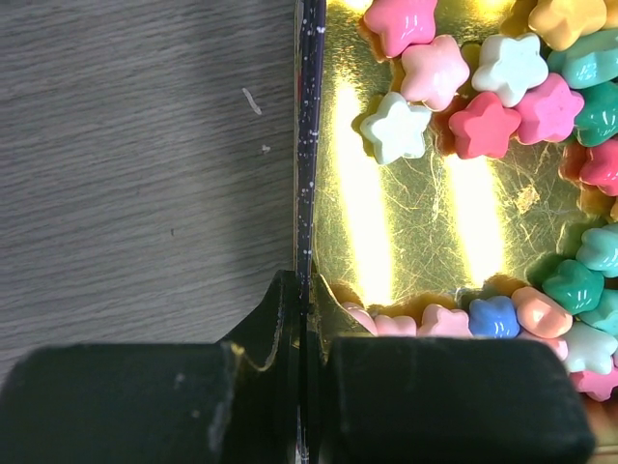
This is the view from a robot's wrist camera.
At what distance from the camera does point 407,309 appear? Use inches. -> ~6 in
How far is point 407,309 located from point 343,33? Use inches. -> ~4 in
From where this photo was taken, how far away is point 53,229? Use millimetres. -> ~145 mm
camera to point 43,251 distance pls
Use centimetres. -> ~15 cm
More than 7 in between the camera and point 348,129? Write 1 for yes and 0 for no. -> 0
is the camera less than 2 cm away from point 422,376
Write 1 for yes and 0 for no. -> 0
